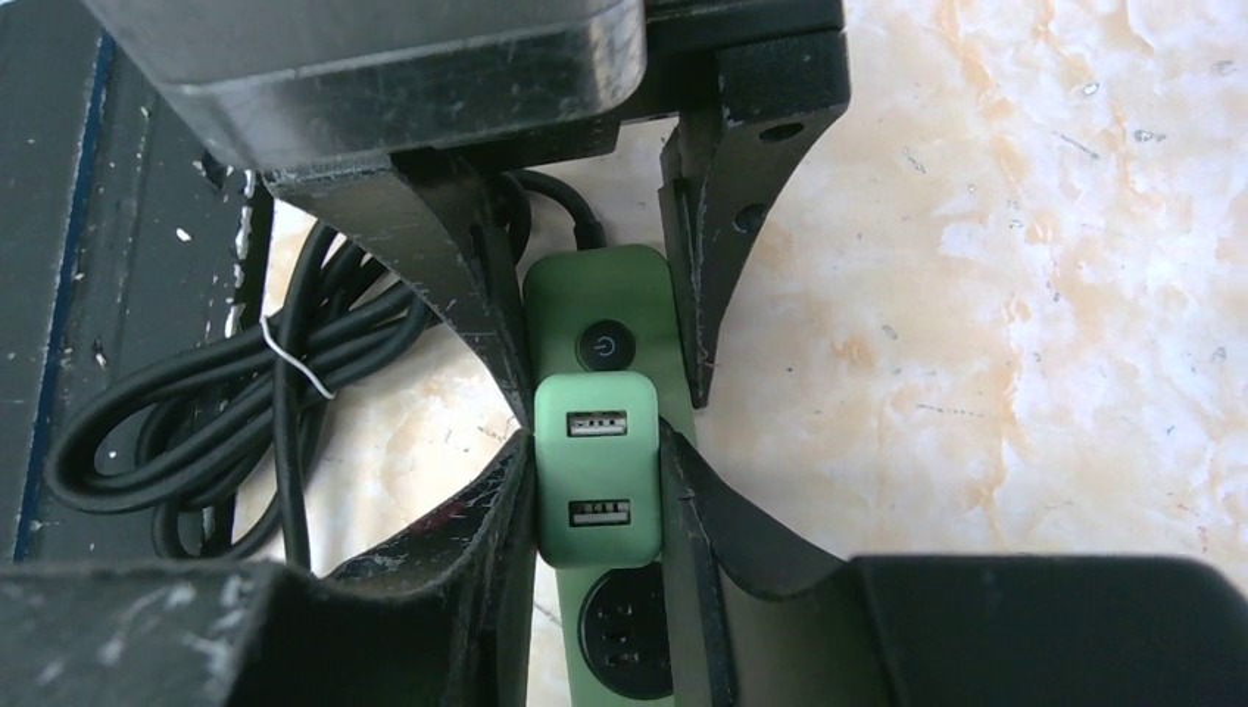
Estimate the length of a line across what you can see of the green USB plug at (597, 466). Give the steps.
Actual span ≈ 3.8 cm
Opposite edges: (594, 373), (602, 566)
Span in pixels = √((602 − 594)² + (566 − 373)²) = 193 px
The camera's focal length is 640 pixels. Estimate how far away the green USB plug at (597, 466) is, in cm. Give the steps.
Distance = focal length × actual span / span in pixels = 640 × 3.8 / 193 = 12.6 cm
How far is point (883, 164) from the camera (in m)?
0.22
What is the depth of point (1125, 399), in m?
0.21
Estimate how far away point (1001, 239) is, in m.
0.22
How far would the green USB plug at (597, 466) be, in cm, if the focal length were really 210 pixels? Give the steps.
Distance = focal length × actual span / span in pixels = 210 × 3.8 / 193 = 4.1 cm
